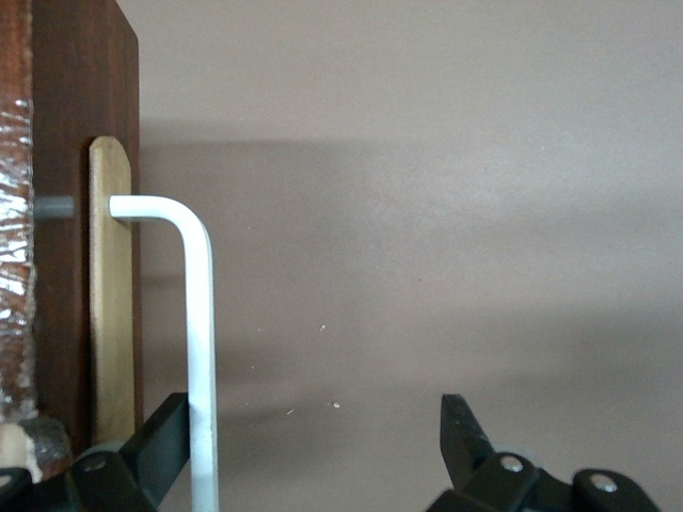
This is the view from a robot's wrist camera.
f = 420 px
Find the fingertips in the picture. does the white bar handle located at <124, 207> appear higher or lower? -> higher
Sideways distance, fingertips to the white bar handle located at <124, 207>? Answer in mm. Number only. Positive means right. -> -67
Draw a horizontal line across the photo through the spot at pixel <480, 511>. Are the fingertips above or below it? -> above
